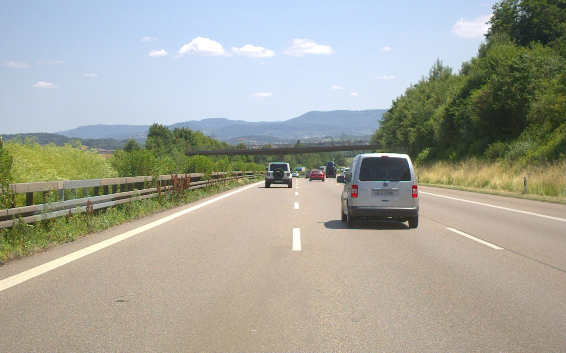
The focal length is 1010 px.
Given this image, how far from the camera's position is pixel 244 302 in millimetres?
11084

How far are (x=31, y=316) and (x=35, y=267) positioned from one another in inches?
181

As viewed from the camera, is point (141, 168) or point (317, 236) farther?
point (141, 168)

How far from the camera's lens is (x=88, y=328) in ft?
30.3

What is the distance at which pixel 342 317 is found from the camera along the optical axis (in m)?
10.1

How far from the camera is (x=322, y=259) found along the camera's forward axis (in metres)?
16.1

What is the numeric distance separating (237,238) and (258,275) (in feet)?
22.9

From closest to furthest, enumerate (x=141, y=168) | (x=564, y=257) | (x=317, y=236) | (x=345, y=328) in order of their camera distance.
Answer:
(x=345, y=328), (x=564, y=257), (x=317, y=236), (x=141, y=168)

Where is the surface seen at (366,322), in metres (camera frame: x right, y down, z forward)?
(0.82, 1.43, 9.67)

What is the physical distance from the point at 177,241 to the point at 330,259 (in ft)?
14.7

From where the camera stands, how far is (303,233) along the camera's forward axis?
2201cm

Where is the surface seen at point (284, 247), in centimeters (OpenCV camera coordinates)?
(6, 134, 1824)

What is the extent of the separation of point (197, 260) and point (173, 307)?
16.8 feet

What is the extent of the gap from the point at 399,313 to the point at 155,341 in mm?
2873

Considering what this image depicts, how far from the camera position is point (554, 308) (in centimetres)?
1086

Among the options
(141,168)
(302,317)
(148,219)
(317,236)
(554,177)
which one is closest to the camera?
(302,317)

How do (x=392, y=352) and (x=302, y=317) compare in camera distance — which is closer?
(x=392, y=352)

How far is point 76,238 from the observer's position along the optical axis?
19.3 m

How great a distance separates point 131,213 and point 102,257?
396 inches

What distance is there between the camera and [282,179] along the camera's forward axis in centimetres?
7049

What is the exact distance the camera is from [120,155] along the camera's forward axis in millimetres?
33762

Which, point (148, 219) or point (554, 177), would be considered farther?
point (554, 177)

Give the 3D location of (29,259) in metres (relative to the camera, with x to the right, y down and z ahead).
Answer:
(-3.89, 1.34, 15.64)
